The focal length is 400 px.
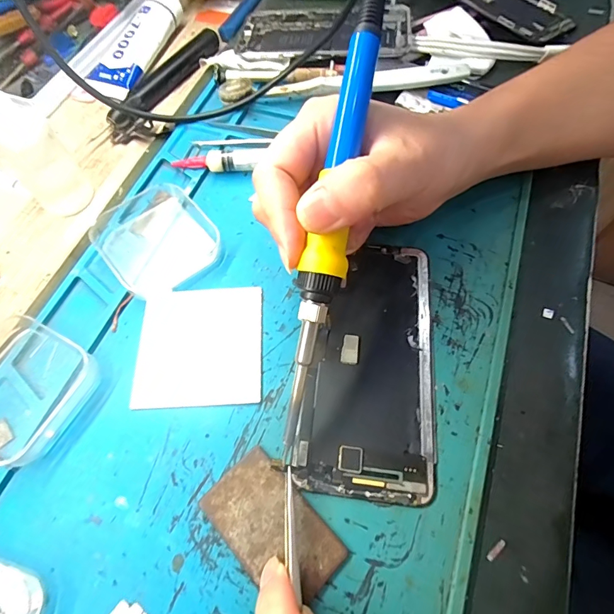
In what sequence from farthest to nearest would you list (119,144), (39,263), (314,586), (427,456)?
(119,144) → (39,263) → (427,456) → (314,586)

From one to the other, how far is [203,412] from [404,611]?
12.1 centimetres

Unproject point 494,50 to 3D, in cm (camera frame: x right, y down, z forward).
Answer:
(14.5, -19.9, 31.0)

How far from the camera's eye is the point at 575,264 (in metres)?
0.24

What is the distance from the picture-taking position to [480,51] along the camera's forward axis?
0.31 m

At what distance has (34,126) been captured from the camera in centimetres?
22.0

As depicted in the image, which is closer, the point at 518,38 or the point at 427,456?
the point at 427,456

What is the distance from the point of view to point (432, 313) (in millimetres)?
224

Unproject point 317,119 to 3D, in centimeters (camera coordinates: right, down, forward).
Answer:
(0.5, -8.4, 17.7)

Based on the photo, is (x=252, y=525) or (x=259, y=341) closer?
(x=252, y=525)

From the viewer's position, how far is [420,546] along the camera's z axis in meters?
0.17

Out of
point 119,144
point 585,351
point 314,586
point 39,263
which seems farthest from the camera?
point 119,144

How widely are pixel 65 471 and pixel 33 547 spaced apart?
3.2 cm

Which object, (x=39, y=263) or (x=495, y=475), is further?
(x=39, y=263)

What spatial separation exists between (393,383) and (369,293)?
2.05 inches

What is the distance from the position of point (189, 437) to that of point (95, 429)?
0.05 m

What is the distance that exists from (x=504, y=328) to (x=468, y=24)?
260 mm

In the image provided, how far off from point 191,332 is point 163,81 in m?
0.22

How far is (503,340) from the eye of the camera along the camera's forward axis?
0.21 m

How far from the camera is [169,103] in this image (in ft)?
1.05

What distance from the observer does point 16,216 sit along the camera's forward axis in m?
0.27

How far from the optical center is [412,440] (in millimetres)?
192

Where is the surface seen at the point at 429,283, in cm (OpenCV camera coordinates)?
(6.9, -1.3, 23.0)
